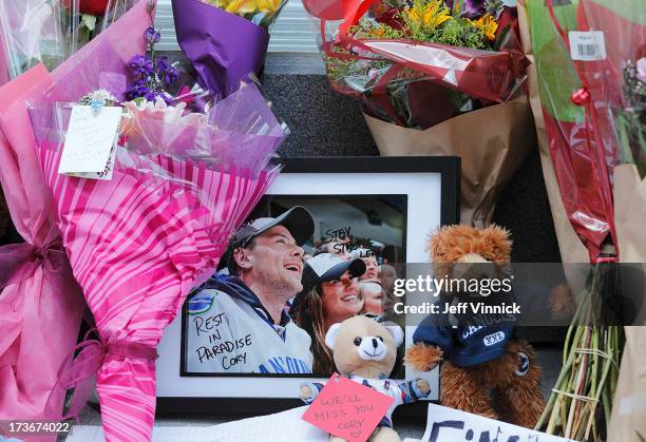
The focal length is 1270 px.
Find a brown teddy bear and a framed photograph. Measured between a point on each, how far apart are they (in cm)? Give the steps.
Brown teddy bear: at (477, 342), depth ≈ 136.3 cm
Framed photograph: at (305, 280), depth ≈ 148.0 cm
Gap across the image ≈ 19.7 cm
Depth gap = 148.0 - 136.3 = 11.7 cm
Distance = √(gap across the image² + depth gap²) = √(19.7² + 11.7²) = 22.9 cm
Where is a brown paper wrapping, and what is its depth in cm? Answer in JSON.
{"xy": [474, 146], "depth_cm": 149.3}
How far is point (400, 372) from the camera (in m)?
1.444
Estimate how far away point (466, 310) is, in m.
1.367
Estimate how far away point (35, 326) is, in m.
1.387
